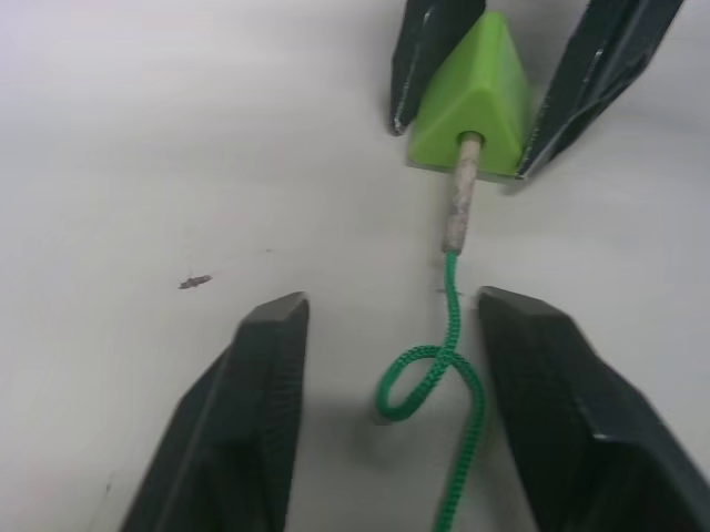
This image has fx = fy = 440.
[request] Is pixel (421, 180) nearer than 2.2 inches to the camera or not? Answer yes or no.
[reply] No.
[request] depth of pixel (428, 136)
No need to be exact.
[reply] Somewhere near 5 inches.
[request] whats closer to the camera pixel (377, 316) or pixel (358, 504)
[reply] Pixel (358, 504) is closer.
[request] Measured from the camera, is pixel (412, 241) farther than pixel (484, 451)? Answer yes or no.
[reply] Yes.
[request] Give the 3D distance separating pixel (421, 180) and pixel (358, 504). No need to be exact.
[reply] Approximately 3 inches.
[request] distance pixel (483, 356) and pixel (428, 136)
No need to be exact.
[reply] About 2 inches apart.
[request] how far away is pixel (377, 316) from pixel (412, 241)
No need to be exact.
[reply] Best guess: 1 inch.
